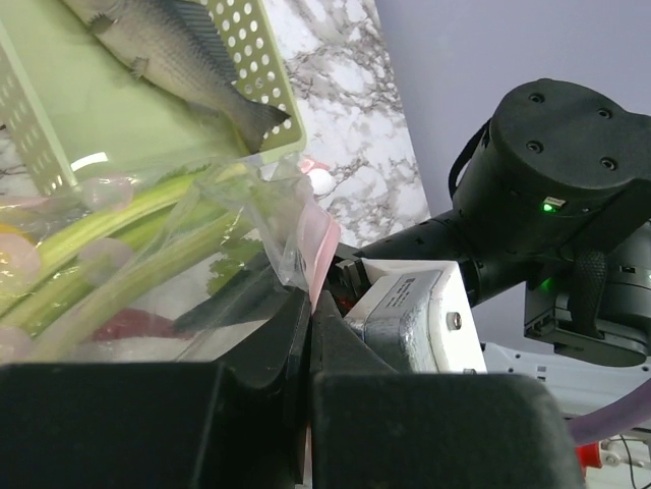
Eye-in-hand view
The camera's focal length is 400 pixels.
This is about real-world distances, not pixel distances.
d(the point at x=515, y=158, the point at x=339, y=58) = 0.484 m
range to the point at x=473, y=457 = 0.029 m
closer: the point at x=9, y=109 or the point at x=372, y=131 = The point at x=9, y=109
